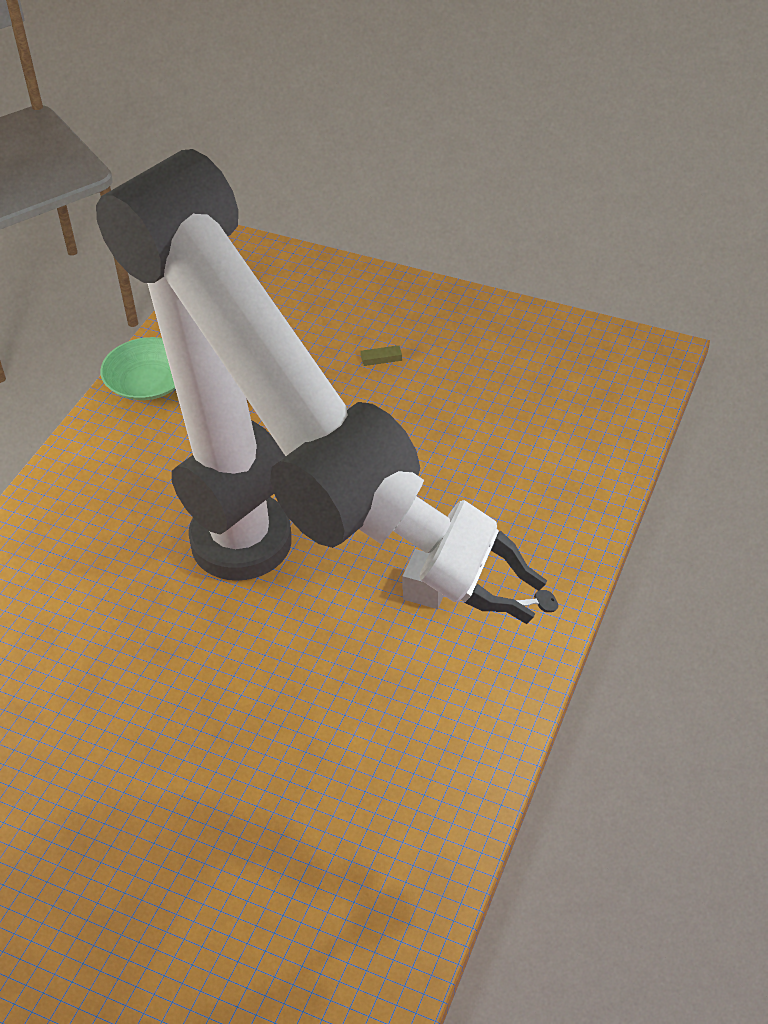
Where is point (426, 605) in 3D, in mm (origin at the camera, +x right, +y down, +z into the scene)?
(56, 123, 1741)

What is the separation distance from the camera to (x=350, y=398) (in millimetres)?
2010

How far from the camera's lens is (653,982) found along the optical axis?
2.323 metres

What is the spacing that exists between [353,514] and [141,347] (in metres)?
0.866

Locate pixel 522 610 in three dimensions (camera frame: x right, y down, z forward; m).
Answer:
(0.141, 0.101, 1.356)

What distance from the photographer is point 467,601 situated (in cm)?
134.5

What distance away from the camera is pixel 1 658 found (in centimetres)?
170.0

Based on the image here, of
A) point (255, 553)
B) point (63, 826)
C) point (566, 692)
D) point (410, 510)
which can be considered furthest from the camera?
point (255, 553)

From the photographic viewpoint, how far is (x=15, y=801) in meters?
1.561

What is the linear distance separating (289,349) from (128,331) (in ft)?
7.401

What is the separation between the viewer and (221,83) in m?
4.352

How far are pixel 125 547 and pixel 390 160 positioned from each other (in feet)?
8.223

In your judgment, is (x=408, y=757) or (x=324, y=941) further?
(x=408, y=757)

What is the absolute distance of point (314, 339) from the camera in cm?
210.2

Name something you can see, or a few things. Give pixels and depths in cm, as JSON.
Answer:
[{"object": "bowl", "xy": [138, 370], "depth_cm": 205.7}]

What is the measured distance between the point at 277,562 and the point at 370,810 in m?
0.389

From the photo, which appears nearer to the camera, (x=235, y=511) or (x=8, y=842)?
(x=8, y=842)

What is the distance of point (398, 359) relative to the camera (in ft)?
6.762
